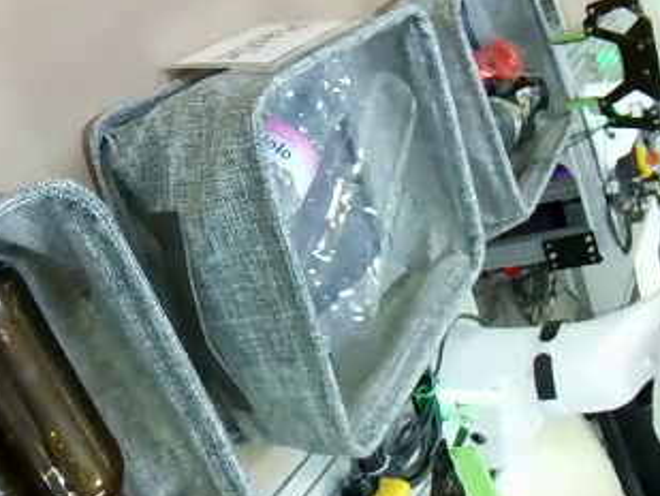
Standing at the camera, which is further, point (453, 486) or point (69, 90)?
point (69, 90)

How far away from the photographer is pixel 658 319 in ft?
2.744

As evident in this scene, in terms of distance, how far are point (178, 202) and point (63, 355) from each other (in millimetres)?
101

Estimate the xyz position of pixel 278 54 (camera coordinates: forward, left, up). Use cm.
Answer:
(46.2, 2.9, 11.8)

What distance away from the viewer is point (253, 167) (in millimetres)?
363

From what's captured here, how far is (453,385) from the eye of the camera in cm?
94.9

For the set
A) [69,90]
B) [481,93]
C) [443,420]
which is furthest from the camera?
[443,420]

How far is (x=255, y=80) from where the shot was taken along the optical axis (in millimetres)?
394

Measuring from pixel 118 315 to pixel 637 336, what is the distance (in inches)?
26.70

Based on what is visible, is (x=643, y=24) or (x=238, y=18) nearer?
(x=238, y=18)

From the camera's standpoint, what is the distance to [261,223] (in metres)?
0.372

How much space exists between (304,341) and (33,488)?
15.4 cm

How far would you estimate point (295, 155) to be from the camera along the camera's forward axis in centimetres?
49.3

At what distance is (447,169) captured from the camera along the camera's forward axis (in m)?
0.630

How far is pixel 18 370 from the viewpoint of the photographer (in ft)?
1.007

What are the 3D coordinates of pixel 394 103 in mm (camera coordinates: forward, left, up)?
(621, -54, 116)

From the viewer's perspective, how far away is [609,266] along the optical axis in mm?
1950

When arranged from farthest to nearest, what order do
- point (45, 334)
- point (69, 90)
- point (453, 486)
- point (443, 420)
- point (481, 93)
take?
point (443, 420) > point (481, 93) > point (69, 90) > point (45, 334) > point (453, 486)

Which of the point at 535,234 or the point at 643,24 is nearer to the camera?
the point at 643,24

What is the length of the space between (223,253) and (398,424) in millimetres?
561

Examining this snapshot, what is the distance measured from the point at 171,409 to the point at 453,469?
24.9cm

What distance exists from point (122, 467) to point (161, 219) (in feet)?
0.427

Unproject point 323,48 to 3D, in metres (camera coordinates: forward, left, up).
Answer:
(0.439, 0.001, 0.115)
